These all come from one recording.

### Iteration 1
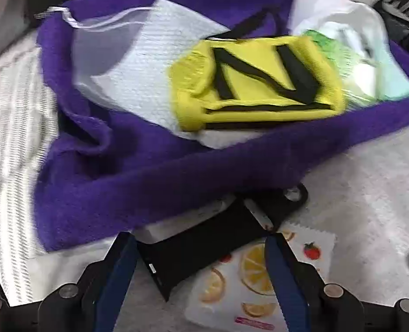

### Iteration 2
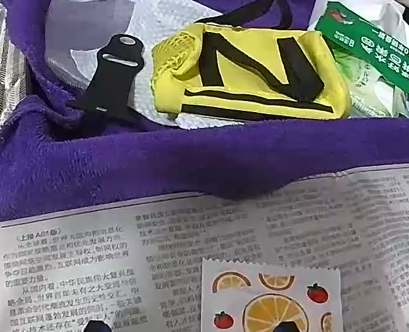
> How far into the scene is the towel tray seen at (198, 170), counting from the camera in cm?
Around 16.2 centimetres.
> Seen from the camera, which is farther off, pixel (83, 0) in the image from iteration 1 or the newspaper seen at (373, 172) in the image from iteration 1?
The farther one is pixel (83, 0) in the image from iteration 1.
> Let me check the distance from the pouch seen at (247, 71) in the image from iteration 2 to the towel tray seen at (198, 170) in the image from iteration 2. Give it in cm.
Looks like 7.0 centimetres.
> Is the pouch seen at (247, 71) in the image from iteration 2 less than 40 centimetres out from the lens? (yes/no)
yes
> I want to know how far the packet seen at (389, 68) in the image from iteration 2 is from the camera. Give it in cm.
That's 24.5 centimetres.
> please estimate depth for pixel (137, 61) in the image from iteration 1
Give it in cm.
Maybe 17.0 centimetres.
